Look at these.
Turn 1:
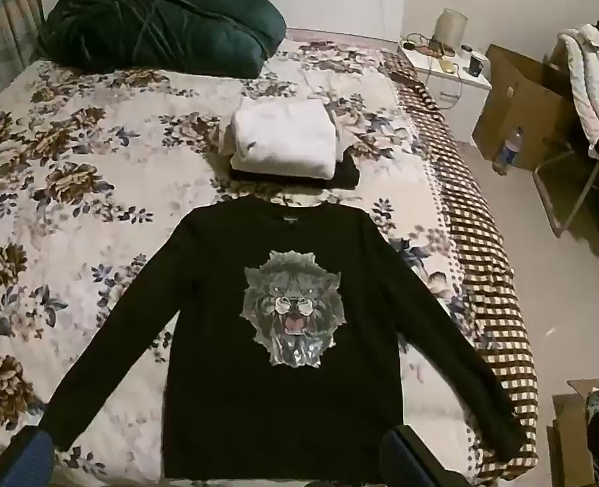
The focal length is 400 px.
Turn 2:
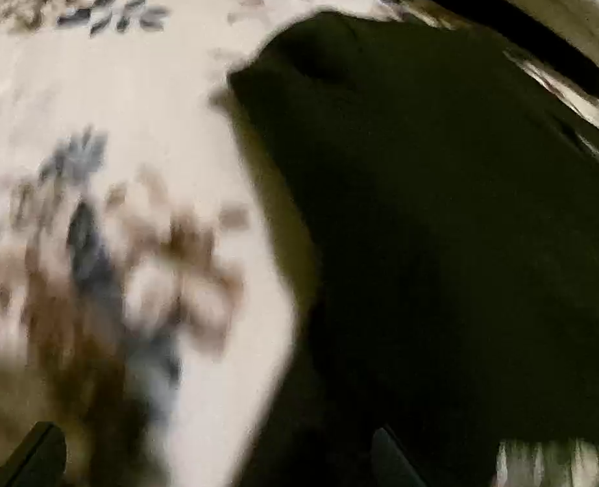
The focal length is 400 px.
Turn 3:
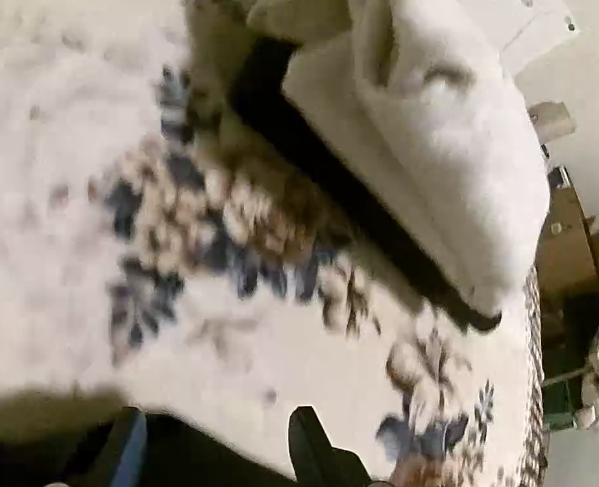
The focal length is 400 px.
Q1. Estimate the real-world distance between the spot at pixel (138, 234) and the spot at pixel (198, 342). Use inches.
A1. ~2.4 in

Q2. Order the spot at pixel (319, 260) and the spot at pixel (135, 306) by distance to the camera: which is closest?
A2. the spot at pixel (135, 306)

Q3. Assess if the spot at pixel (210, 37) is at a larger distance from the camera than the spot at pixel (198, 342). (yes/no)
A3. yes

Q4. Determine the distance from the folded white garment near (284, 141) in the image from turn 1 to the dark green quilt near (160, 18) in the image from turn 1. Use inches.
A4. ~31.8 in

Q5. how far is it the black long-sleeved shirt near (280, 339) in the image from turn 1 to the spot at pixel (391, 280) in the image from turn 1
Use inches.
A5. ~10.2 in

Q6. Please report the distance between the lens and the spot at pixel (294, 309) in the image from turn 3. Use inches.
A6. ~9.2 in

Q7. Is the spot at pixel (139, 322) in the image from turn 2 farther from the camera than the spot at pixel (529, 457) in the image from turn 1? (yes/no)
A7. no

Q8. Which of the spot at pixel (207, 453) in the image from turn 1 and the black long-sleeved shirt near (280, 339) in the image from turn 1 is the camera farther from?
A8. the black long-sleeved shirt near (280, 339) in the image from turn 1

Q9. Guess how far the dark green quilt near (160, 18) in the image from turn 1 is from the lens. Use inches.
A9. ~47.6 in

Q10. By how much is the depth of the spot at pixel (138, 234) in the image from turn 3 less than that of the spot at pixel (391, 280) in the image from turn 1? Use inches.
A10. 24.2 in

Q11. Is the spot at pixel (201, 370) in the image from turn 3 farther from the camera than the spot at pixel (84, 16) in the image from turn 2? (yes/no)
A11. no

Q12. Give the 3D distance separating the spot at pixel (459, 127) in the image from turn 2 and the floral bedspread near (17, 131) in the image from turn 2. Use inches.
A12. ~9.9 in

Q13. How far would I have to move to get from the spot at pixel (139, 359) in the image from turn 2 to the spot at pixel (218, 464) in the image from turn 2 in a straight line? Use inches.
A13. ~2.3 in

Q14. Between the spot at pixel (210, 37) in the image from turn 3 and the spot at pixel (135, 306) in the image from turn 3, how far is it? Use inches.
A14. ~8.3 in

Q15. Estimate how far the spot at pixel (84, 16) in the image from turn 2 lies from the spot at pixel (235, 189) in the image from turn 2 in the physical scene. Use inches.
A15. ~8.1 in

